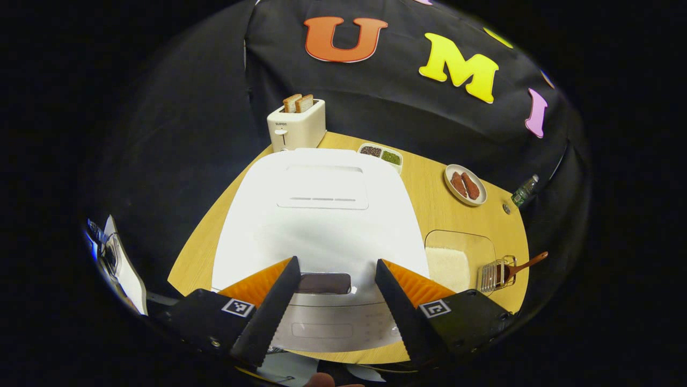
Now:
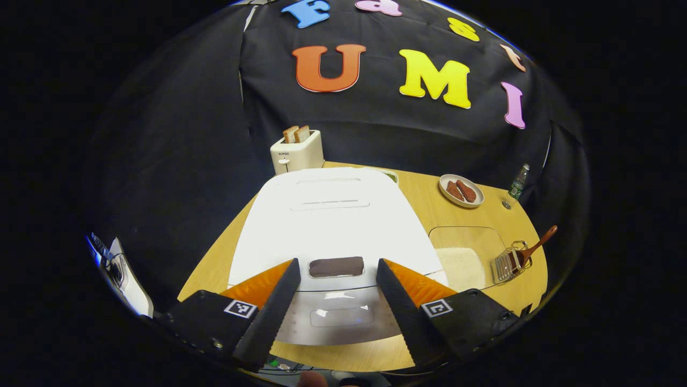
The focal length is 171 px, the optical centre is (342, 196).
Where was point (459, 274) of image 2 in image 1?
[445, 277]
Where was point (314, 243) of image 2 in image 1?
[297, 247]
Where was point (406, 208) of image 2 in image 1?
[407, 212]
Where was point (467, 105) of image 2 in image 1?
[489, 100]
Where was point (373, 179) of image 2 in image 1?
[376, 169]
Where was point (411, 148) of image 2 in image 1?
[421, 131]
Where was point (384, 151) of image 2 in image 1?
[392, 130]
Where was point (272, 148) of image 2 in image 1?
[270, 117]
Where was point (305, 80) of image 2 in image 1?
[314, 49]
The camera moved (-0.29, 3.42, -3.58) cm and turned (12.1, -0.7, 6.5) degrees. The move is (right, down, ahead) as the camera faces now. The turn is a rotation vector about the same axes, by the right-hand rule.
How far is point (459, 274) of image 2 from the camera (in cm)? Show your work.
Same point in image 1: (445, 277)
Lens distortion: too large to triangulate
Depth by eye ≈ 26.9 cm
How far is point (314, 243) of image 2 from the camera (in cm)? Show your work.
Same point in image 1: (297, 247)
Lens distortion: too large to triangulate
Depth by eye ≈ 17.5 cm
